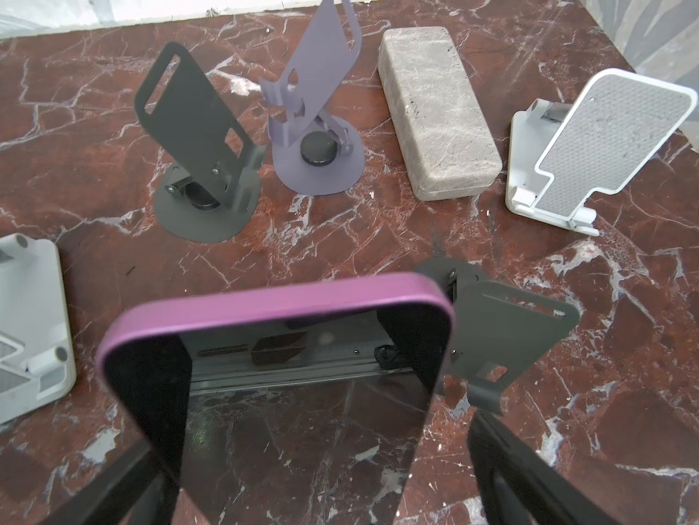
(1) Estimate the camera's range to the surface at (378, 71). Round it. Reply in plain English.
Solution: The distance between the lens and the surface at (378, 71) is 31 cm.
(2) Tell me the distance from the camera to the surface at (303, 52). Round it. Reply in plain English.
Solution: The surface at (303, 52) has a depth from the camera of 20 cm.
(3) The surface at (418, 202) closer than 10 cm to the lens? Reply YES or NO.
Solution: NO.
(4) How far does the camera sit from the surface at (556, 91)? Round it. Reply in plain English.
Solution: The depth of the surface at (556, 91) is 33 cm.
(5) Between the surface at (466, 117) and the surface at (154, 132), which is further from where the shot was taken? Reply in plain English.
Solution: As for the surface at (154, 132) and the surface at (466, 117), the farther away is the surface at (466, 117).
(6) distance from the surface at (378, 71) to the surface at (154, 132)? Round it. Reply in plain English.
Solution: The surface at (378, 71) and the surface at (154, 132) sit about 24 cm from each other.
